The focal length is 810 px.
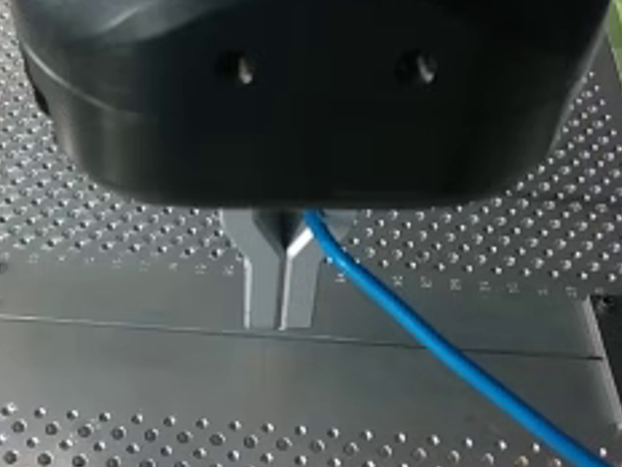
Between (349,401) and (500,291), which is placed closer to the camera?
(349,401)

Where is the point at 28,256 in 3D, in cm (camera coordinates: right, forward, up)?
(-20.1, 56.3, -1.6)

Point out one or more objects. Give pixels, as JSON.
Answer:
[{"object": "blue cable", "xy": [478, 385]}]

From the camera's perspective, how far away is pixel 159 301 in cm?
54.7

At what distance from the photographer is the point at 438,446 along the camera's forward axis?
0.497 metres

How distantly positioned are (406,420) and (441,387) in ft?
0.116

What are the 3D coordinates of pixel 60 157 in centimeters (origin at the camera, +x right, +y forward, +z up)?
(-20.0, 63.7, 6.2)

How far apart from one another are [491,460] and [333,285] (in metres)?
0.155

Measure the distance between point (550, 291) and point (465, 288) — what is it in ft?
0.197

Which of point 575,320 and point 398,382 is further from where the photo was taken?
point 575,320

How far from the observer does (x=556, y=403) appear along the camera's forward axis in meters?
0.528

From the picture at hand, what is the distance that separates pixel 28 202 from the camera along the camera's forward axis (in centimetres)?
59.8

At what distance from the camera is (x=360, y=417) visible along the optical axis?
0.504 meters

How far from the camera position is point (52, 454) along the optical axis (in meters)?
0.462

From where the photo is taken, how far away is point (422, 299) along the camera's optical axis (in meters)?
0.575

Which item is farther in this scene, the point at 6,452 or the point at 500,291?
the point at 500,291

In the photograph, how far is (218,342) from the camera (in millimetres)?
531

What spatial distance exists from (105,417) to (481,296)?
0.886 feet
